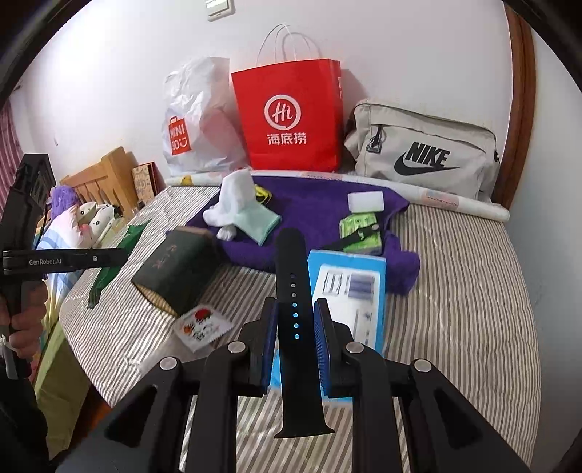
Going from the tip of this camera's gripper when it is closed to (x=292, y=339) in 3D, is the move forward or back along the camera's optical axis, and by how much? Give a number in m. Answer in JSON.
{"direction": "back", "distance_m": 0.018}

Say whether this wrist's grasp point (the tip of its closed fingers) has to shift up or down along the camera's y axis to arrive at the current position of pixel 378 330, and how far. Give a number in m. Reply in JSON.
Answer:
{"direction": "down", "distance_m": 0.037}

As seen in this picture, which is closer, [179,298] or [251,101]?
[179,298]

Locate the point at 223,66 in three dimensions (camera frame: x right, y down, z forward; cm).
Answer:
(-17.9, -45.0, 40.3)

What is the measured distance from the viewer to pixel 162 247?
28.7 cm

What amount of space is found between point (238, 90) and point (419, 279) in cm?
52.9

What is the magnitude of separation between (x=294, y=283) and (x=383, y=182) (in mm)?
350

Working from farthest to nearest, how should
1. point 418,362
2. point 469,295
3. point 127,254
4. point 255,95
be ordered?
point 255,95, point 469,295, point 127,254, point 418,362

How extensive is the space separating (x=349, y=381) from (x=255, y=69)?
0.541 metres

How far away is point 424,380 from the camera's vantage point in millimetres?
58

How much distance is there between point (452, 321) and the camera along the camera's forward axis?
0.225m

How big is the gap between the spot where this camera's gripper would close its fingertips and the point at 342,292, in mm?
93

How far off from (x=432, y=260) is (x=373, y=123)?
0.299 m

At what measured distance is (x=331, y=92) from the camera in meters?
0.374

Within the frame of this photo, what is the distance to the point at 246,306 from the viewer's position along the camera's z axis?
11.07 inches

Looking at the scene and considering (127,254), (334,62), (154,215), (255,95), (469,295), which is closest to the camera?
(127,254)

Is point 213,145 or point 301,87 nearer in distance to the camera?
point 301,87

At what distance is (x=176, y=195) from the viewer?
540mm

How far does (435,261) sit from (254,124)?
1.563ft

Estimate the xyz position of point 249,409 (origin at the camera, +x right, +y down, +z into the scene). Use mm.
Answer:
(-48, 168, 185)

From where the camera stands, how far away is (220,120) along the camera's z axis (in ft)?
1.557

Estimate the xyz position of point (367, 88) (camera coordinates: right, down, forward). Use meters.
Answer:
(0.178, -0.390, 0.430)

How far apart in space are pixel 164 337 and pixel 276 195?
335 millimetres

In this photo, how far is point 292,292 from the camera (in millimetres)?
131

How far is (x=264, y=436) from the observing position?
0.162 meters

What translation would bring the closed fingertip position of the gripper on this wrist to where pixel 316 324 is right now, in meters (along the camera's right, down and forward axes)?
(0.010, 0.004, -0.017)

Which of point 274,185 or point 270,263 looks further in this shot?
point 274,185
